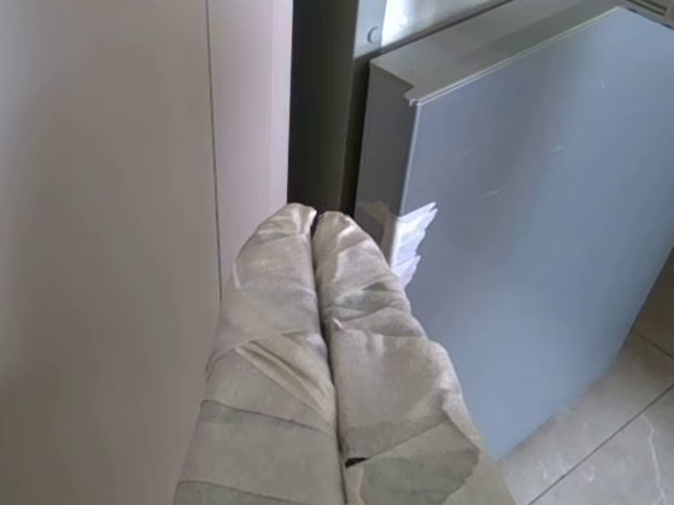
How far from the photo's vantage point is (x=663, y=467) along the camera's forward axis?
122.1 cm

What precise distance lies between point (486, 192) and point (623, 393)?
2.561 feet

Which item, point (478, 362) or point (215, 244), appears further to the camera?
point (478, 362)

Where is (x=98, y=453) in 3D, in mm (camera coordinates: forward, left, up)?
(643, 202, -168)

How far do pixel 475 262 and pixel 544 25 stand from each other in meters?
0.21

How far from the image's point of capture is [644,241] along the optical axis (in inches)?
39.60

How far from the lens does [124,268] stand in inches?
21.03

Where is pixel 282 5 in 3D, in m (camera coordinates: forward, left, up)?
(0.498, 0.036, 0.153)

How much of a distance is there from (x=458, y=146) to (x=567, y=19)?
126 millimetres

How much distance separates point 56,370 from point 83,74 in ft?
0.76

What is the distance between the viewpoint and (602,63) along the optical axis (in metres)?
0.65

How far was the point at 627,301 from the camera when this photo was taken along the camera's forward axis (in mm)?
1118

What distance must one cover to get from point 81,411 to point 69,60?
11.64 inches

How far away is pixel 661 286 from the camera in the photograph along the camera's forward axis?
1.46 m

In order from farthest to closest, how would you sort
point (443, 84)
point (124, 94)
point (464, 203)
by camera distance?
point (464, 203) > point (443, 84) > point (124, 94)

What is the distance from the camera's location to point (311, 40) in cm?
54.9

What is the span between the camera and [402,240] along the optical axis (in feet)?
1.97

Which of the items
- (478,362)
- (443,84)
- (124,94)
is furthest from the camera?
(478,362)

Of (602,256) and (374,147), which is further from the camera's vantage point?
(602,256)

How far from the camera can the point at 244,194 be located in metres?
0.58

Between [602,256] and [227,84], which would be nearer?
[227,84]

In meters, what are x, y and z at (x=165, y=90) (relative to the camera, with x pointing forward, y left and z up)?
(0.468, 0.104, 0.096)

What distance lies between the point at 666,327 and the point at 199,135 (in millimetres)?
1108
